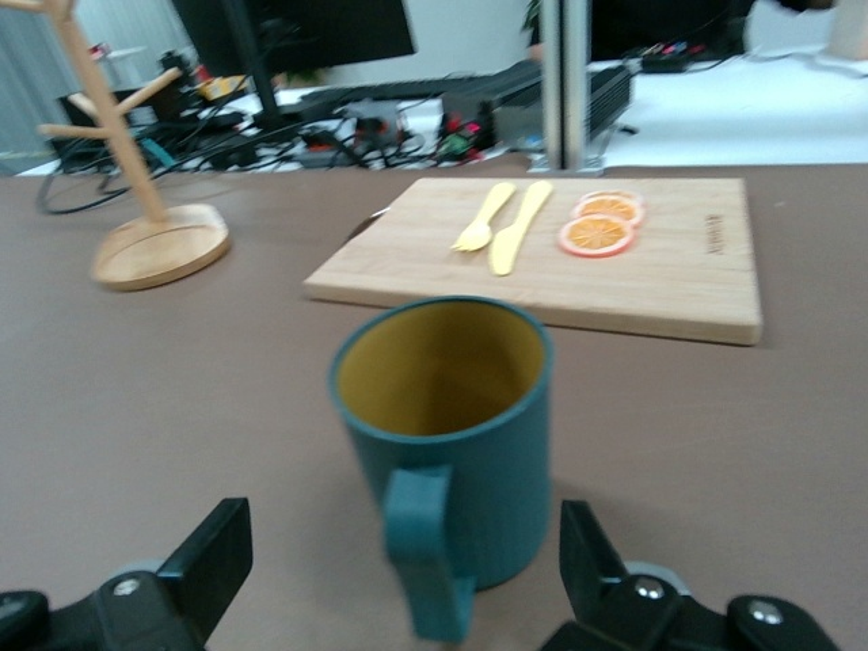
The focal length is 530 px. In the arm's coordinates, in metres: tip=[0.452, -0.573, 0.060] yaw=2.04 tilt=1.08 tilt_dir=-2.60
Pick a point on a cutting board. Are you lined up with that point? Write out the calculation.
Cutting board: at (568, 259)
Going straight down, the gripper lands at: (405, 530)
Gap right in the picture: about 0.105 m
Gap up in the picture: about 0.261 m
Picture right, in the arm's axes = (cos(yaw), sin(yaw)) = (cos(2.04), sin(2.04)) = (-0.452, 0.892)
Picture up, in the arm's axes = (-sin(yaw), cos(yaw)) = (-0.892, -0.452)
Move = gap right * picture right + gap up * picture up = 0.105 * (-0.452, 0.892) + 0.261 * (-0.892, -0.452) = (-0.280, -0.024) m
New position = tip + move = (0.452, -0.573) + (-0.280, -0.024) = (0.172, -0.597) m
Length of the move = sqrt((-0.280)^2 + (-0.024)^2) = 0.281 m
Lined up (within 0.02 m)? 0.281 >= 0.02, so no
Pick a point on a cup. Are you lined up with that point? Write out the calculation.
Cup: at (446, 449)
Going straight down, the gripper lands at: (405, 530)
Gap right in the picture: about 0.015 m
Gap up in the picture: about 0.012 m
Picture right, in the arm's axes = (cos(yaw), sin(yaw)) = (cos(2.04), sin(2.04)) = (-0.452, 0.892)
Picture up, in the arm's axes = (-sin(yaw), cos(yaw)) = (-0.892, -0.452)
Move = gap right * picture right + gap up * picture up = 0.015 * (-0.452, 0.892) + 0.012 * (-0.892, -0.452) = (-0.017, 0.008) m
New position = tip + move = (0.452, -0.573) + (-0.017, 0.008) = (0.435, -0.565) m
Length of the move = sqrt((-0.017)^2 + 0.008^2) = 0.019 m
Lined up (within 0.02 m)? 0.019 < 0.02, so yes
